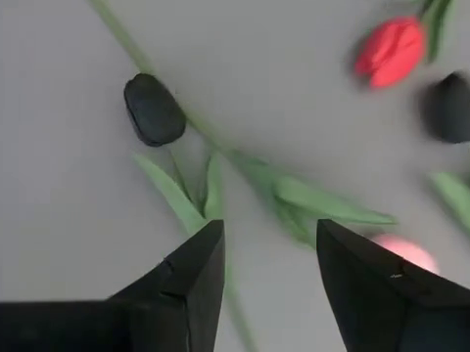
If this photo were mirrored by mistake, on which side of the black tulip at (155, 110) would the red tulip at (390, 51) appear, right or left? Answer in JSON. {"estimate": "left"}
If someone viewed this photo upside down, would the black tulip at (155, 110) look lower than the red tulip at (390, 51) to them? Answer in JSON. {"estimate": "no"}
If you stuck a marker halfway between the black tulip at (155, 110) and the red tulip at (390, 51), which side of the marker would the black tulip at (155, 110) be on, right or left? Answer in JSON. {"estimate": "left"}
